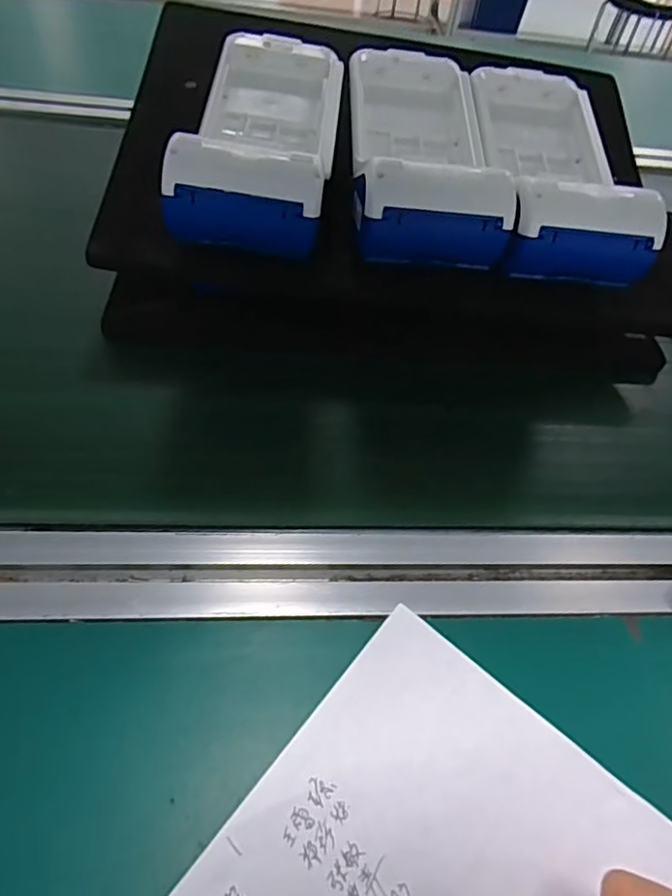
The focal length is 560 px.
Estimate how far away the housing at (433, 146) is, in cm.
34.3
